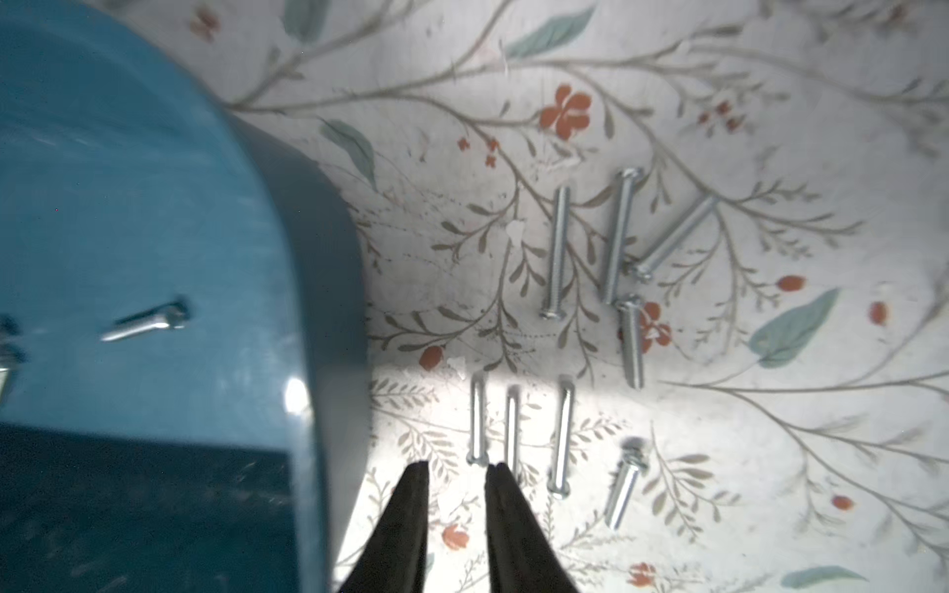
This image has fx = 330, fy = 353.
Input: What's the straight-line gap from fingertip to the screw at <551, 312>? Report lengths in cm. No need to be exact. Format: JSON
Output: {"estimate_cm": 6}
